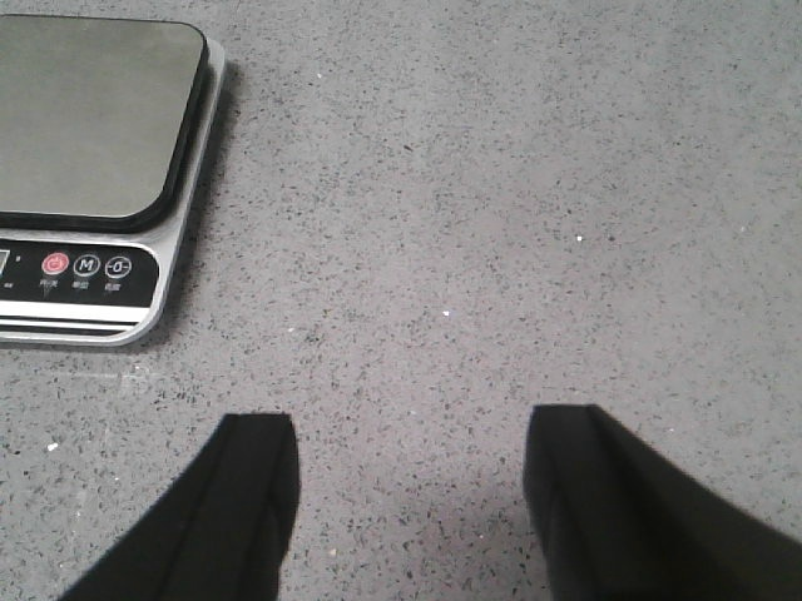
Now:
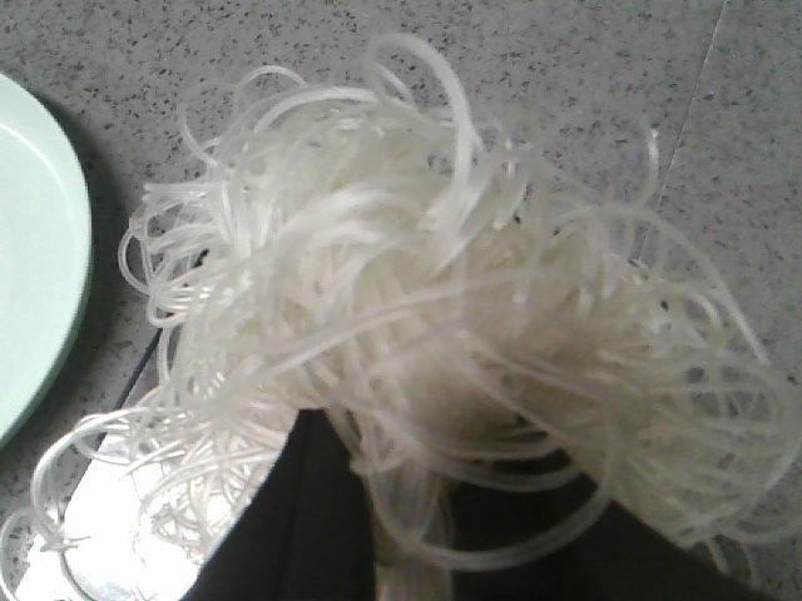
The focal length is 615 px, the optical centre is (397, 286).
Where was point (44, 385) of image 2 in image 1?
out of view
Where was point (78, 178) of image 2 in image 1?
out of view
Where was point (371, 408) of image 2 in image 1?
out of view
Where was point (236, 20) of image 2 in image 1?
out of view
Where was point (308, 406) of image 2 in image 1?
out of view
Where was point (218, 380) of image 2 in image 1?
out of view
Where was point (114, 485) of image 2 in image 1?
out of view
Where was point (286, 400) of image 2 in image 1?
out of view
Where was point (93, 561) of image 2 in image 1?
out of view
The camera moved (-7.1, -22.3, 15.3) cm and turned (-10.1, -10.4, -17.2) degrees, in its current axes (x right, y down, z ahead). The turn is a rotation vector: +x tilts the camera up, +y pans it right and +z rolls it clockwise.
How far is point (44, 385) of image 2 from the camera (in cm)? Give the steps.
Same point in image 1: out of view, so can't triangulate
Depth ≈ 18.5 cm
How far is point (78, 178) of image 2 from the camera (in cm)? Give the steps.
Same point in image 1: out of view, so can't triangulate
Depth ≈ 20.8 cm
